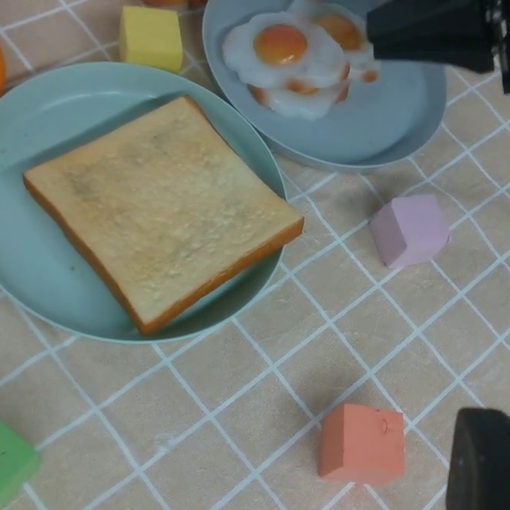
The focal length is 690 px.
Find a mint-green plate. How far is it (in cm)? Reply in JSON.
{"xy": [82, 98], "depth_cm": 44.3}
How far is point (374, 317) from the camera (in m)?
0.449
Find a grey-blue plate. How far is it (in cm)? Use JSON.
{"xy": [380, 125], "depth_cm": 52.2}
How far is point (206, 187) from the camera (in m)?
0.416
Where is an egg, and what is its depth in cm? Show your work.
Location: (284, 55)
Opposite edges: (223, 52), (343, 52)
Apparent size = 343 - 223 = 120 px
Real size ~ 9.1 cm
Depth = focal length * real size / apparent size = 690 * 9.1 / 120 = 52.3 cm
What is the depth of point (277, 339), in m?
0.422
